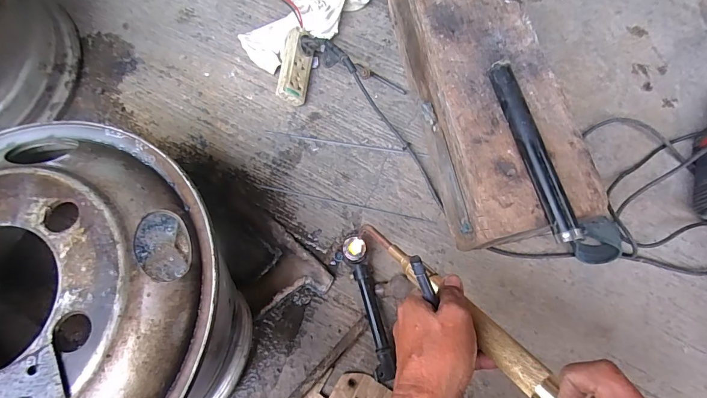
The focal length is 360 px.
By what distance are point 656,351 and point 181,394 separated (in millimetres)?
633

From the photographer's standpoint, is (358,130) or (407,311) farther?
(358,130)

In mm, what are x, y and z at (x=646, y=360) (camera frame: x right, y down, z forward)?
(424, 234, 522)

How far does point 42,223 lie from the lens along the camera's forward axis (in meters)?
0.383

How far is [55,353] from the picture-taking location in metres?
0.335

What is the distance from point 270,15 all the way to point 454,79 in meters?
0.433

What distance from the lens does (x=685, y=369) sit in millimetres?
519

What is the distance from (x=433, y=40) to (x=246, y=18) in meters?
0.416

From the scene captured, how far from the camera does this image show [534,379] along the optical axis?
285 mm

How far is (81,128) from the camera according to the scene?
0.466 m

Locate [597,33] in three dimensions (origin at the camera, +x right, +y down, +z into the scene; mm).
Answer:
(465, -315, 689)

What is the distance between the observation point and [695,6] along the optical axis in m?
0.704

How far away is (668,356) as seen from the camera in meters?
0.523

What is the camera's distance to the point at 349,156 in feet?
2.054

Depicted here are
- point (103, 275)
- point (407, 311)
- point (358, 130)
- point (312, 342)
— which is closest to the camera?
point (407, 311)

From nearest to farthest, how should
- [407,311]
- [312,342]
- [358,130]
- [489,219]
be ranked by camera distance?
[407,311] → [489,219] → [312,342] → [358,130]

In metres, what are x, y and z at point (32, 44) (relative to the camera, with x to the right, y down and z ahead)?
(-0.551, -0.266, 0.619)

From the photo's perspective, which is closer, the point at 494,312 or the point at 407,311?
the point at 407,311

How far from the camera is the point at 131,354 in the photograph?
34.5 cm

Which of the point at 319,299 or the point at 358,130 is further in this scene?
the point at 358,130

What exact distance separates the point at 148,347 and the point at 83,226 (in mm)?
144

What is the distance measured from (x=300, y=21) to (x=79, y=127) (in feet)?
1.335

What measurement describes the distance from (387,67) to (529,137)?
0.340m
